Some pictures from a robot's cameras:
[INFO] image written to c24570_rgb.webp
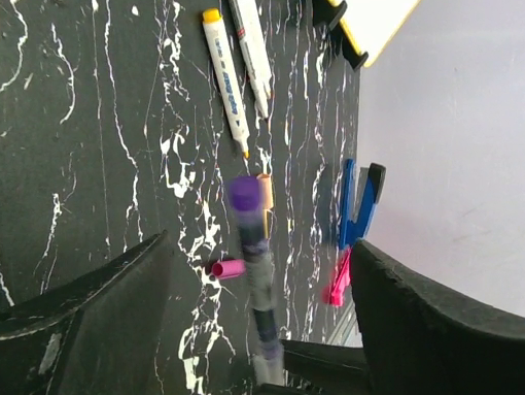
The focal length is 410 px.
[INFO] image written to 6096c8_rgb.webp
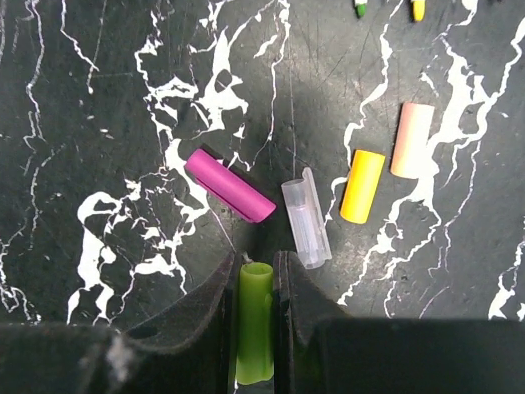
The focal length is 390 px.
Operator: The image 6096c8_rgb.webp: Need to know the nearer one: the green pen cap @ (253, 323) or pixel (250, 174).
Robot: The green pen cap @ (253, 323)
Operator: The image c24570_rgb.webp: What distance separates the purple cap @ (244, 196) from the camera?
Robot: 4.2 inches
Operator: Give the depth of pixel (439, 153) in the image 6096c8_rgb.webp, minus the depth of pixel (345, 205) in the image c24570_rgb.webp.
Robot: -19.4 inches
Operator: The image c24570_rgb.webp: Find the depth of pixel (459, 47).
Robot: 26.3 inches
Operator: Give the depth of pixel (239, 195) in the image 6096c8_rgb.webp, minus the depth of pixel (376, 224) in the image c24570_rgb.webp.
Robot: -23.9 inches
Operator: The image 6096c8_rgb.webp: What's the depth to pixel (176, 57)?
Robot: 6.7 inches
